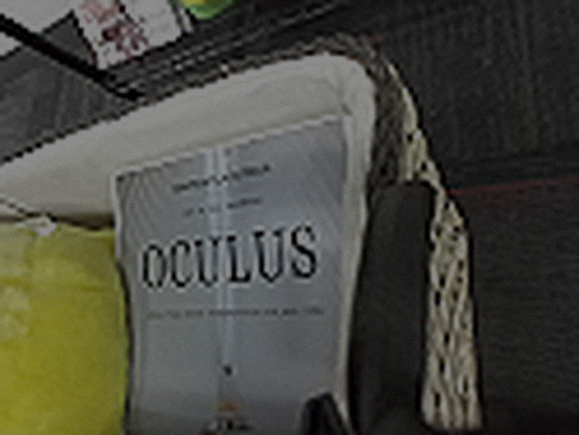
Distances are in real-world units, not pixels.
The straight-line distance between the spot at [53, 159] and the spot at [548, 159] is 58 cm.
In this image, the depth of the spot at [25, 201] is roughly 33 cm.
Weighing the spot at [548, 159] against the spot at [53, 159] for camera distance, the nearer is the spot at [53, 159].
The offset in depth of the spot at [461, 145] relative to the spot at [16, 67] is -76 cm.
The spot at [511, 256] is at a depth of 54 cm.
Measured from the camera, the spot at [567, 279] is 51 cm away.
